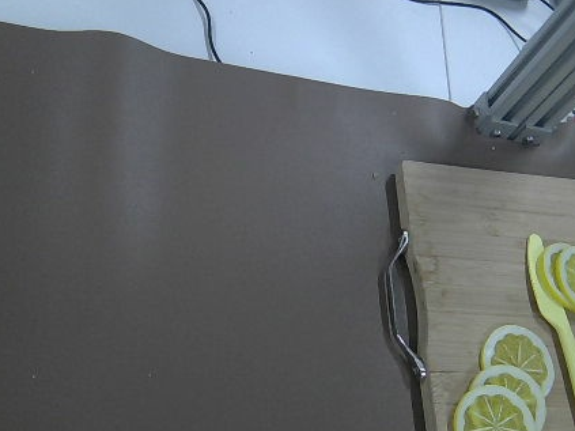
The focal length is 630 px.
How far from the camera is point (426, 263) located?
0.478 metres

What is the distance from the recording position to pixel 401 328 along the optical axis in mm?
464

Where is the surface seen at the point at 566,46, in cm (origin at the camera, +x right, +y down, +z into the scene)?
(20.8, -12.5, 47.8)

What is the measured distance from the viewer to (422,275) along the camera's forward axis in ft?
1.549

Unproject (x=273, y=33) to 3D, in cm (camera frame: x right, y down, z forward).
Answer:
(-1.5, -19.8, 70.1)

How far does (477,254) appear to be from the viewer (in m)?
0.493

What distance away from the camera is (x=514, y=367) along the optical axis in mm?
445

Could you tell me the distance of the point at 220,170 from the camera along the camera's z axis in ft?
1.603

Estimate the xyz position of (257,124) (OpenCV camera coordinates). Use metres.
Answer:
(-0.024, -0.074, 0.518)

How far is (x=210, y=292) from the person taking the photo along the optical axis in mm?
441

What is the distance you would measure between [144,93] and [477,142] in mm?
288

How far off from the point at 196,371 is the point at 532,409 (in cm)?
23.5

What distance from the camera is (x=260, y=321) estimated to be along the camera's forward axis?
17.33 inches

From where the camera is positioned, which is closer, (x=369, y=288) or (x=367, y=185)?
(x=369, y=288)

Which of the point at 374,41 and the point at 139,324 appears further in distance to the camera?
the point at 374,41

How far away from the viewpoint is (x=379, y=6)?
30.23 inches

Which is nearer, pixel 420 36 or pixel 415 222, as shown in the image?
pixel 415 222

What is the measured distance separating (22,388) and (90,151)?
17.6 cm

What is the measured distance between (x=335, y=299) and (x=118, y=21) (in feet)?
1.247

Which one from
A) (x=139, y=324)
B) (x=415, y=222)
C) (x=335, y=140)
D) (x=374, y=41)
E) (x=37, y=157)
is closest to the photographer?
(x=139, y=324)

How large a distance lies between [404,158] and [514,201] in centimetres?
9.8

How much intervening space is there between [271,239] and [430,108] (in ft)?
0.669

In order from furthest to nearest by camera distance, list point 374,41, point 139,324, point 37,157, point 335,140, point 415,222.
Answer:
point 374,41 → point 335,140 → point 415,222 → point 37,157 → point 139,324
